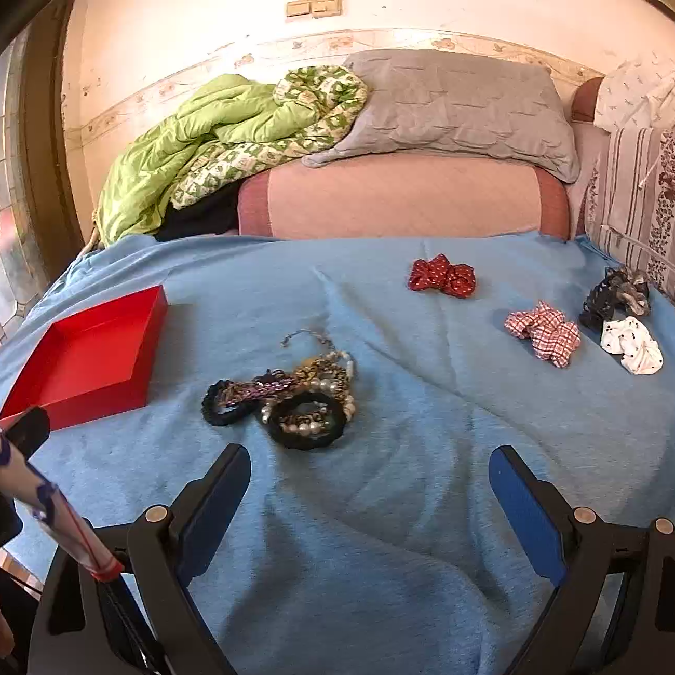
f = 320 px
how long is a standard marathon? A standard marathon is 42.195 km, or about 26.2 miles.
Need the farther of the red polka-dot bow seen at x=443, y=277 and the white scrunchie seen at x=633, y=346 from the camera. The red polka-dot bow
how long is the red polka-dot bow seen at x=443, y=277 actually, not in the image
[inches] Approx. 3.6 in
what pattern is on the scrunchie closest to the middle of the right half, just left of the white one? It has a red and white checked pattern.
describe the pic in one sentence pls An open gripper faces a bed or couch covered in a blue cloth, with a red open box, a pile of jewellery and several hair scrunchies on it, and pillows and a green blanket behind.
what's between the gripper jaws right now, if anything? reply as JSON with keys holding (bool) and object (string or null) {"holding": false, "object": null}
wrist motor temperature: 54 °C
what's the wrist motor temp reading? 54 °C
